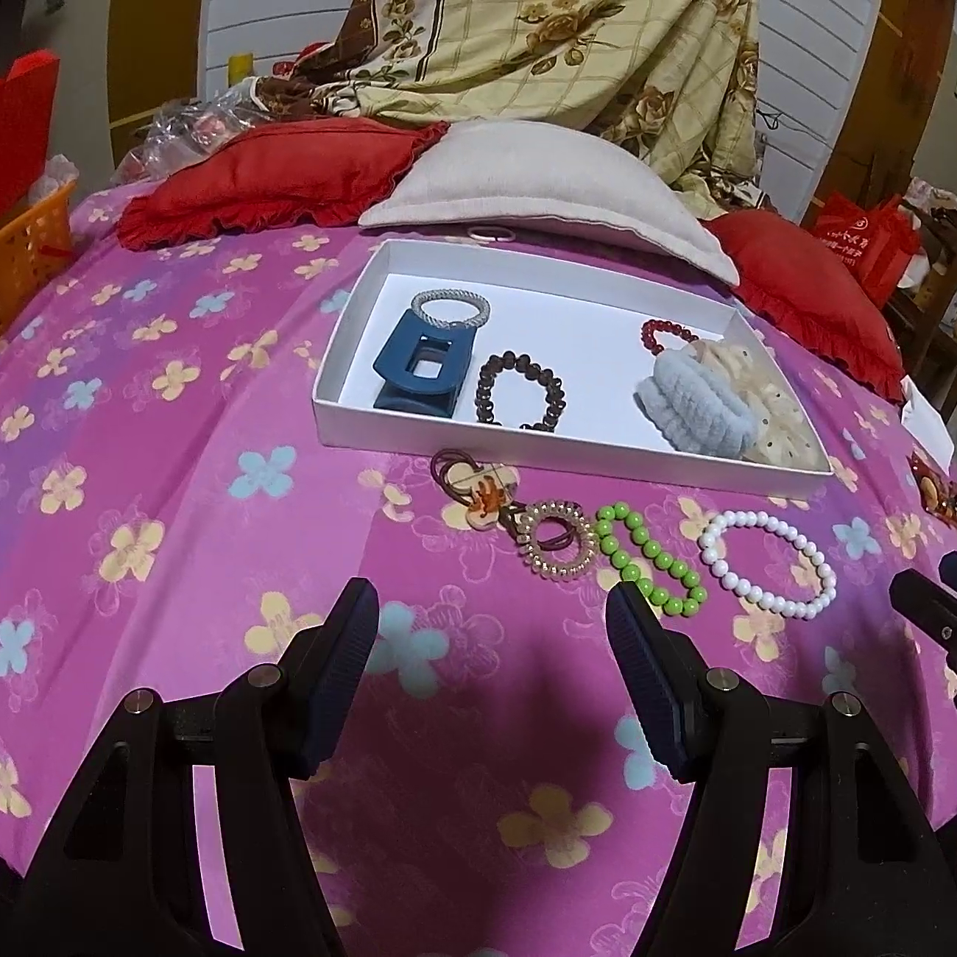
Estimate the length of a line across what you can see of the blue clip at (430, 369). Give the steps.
Real size ~ 4.9 cm
Endpoints: (378, 354), (463, 379)
Size in the image = sqrt((463 - 378)**2 + (379 - 354)**2) = 89 px
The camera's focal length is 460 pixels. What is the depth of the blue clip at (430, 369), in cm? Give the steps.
Distance from the camera = focal length * real size / size in the image = 460 * 4.9 / 89 = 25.3 cm
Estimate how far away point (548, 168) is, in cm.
39.1
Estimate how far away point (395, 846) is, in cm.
12.7
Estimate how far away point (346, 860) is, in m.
0.119
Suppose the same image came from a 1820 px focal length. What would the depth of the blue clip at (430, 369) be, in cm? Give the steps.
Distance from the camera = focal length * real size / size in the image = 1820 * 4.9 / 89 = 100.2 cm
